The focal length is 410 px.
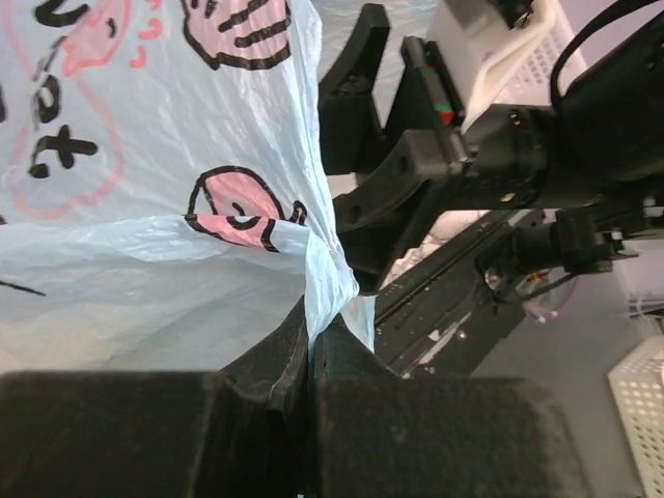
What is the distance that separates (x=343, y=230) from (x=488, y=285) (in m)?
0.412

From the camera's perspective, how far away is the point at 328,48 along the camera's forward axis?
1.498 feet

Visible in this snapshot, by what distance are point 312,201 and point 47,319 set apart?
15.3cm

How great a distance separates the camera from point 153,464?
29 millimetres

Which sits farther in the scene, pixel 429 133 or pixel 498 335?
pixel 498 335

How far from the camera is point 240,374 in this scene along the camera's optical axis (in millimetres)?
79

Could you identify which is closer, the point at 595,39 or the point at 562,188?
the point at 562,188

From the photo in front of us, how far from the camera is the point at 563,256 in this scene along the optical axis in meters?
0.508

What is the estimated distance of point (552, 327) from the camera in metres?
0.610

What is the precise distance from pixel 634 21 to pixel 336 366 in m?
0.771

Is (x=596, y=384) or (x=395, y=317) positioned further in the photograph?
(x=596, y=384)

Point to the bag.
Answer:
(156,208)

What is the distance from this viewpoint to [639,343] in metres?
0.756

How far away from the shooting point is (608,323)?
711 millimetres

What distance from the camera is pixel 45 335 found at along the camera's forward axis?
17.8 cm

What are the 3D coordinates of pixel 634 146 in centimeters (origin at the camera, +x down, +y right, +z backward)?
(-4.4, 12.2, -16.3)

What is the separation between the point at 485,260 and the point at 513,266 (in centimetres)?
5.7

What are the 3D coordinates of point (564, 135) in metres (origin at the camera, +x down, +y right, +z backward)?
(-0.056, 0.108, -0.189)
